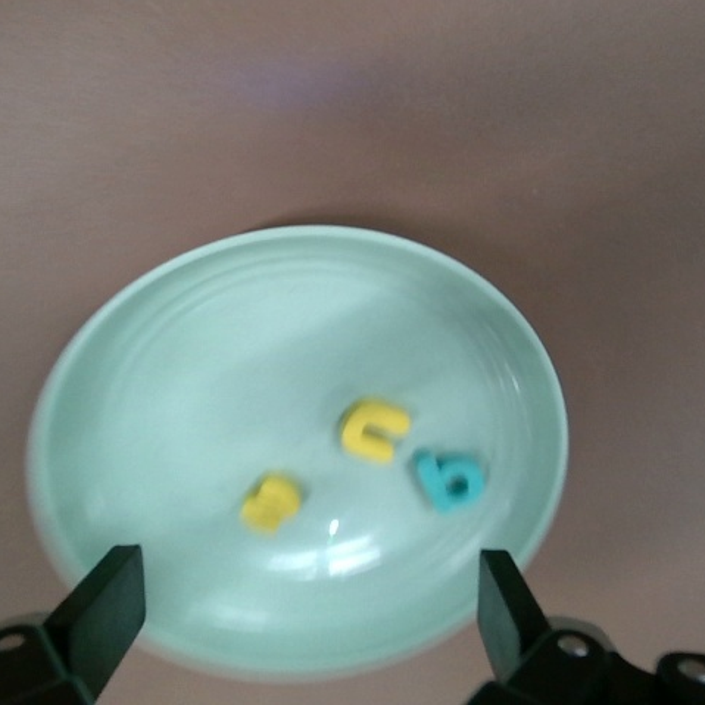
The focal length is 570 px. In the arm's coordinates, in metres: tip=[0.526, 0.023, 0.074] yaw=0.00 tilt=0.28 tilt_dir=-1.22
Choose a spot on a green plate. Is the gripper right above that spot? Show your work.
Green plate: at (300, 440)
Where the gripper would land: (307, 436)
Error right in the image ~ -0.003 m
Error up in the image ~ -0.002 m
Image right, in the arm's axes = (cos(yaw), sin(yaw)) = (cos(0.00), sin(0.00)) = (1.000, 0.000)
Image up, in the arm's axes = (-sin(yaw), cos(yaw)) = (0.000, 1.000)
Move = error right * image right + error up * image up = -0.003 * (1.000, 0.000) + (-0.002) * (0.000, 1.000) = (-0.003, -0.002) m
New position = tip + move = (0.526, 0.023) + (-0.003, -0.002) = (0.523, 0.021) m
Length of the move = sqrt((-0.003)**2 + (-0.002)**2) = 0.004 m
Lined up (within 0.02 m)? 0.004 < 0.02, so yes
